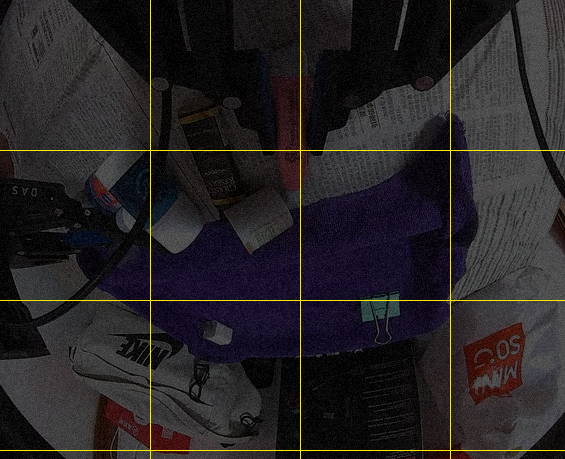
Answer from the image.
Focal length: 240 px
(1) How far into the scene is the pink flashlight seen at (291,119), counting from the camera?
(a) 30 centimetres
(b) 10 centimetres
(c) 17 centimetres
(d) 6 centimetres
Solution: (b) 10 centimetres
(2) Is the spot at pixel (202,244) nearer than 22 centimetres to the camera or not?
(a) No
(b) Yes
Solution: (b) Yes
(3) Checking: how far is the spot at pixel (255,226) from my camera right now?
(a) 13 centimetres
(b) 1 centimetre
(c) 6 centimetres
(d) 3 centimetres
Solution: (a) 13 centimetres
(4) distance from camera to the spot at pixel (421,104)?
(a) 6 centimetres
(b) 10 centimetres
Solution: (b) 10 centimetres
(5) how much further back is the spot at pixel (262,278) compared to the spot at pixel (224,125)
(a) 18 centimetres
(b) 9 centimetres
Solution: (b) 9 centimetres
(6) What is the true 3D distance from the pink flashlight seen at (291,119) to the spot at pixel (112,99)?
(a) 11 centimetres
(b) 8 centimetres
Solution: (a) 11 centimetres
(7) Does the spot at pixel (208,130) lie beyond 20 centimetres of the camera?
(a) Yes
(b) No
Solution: (b) No
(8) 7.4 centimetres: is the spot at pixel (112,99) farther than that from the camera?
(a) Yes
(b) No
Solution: (a) Yes
